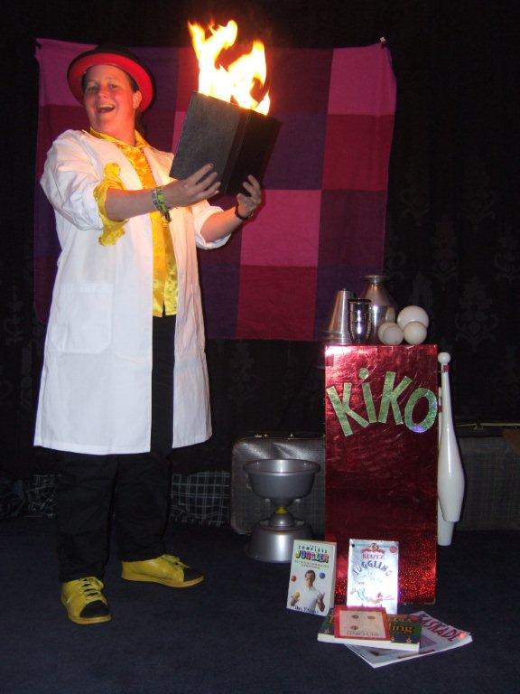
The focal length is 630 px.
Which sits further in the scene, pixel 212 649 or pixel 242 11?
pixel 242 11

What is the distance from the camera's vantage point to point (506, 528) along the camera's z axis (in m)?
2.75

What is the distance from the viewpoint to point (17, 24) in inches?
112

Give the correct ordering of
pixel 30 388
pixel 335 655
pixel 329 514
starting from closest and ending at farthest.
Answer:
pixel 335 655 < pixel 329 514 < pixel 30 388

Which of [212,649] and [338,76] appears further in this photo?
[338,76]

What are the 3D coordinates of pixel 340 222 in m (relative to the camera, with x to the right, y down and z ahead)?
(0.37, -0.56, 2.85)

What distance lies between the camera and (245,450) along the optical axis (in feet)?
8.88

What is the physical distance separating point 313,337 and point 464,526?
1055 mm

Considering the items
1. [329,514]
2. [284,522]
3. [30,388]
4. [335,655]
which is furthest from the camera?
[30,388]

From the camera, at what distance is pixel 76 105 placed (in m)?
2.80

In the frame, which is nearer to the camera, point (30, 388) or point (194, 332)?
point (194, 332)

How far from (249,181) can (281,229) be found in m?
0.87

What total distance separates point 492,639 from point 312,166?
2004mm

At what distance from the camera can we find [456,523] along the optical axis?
2736 mm

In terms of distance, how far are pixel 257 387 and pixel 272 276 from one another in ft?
1.75

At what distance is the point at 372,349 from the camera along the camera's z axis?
1.97 metres

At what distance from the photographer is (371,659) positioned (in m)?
1.65

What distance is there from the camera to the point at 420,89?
286cm

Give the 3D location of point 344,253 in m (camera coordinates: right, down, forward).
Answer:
(0.38, -0.42, 2.86)

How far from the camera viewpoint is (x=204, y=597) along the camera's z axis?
2.07m

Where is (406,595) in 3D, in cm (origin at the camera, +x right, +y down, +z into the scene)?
(47, 79, 201)

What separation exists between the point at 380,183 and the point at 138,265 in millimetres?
1348

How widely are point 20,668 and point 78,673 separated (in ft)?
0.52
